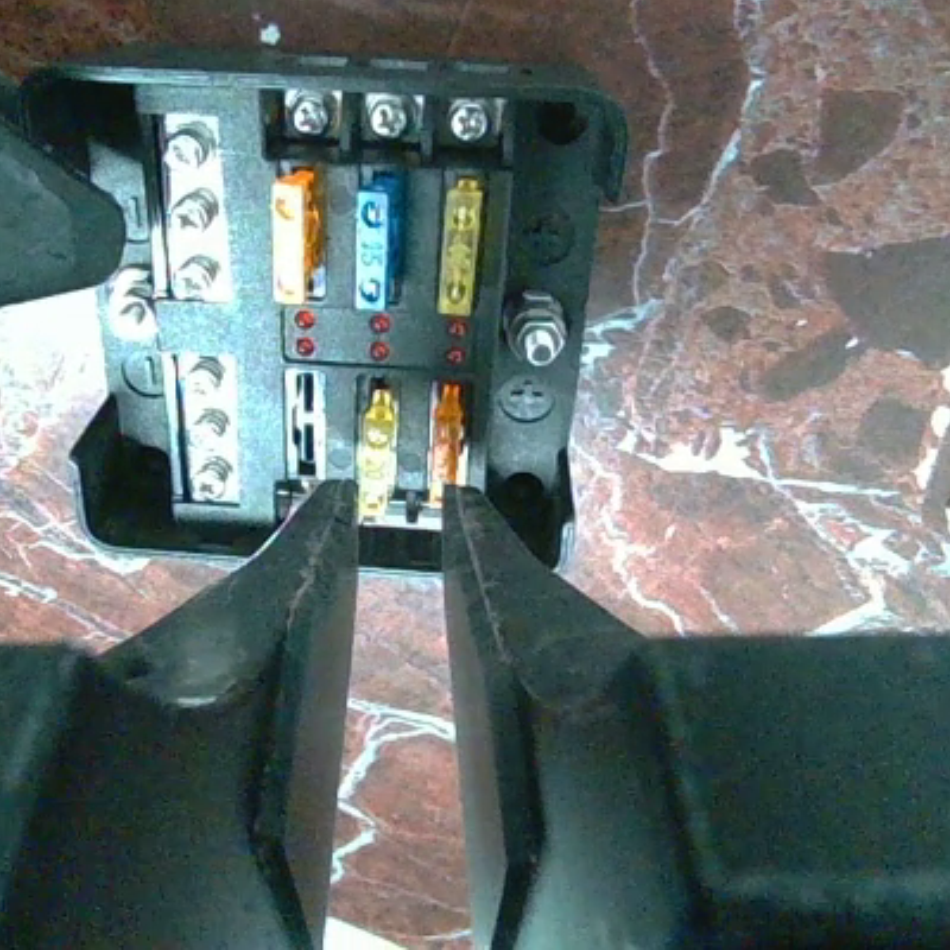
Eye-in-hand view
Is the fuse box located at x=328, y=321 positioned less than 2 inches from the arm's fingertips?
yes
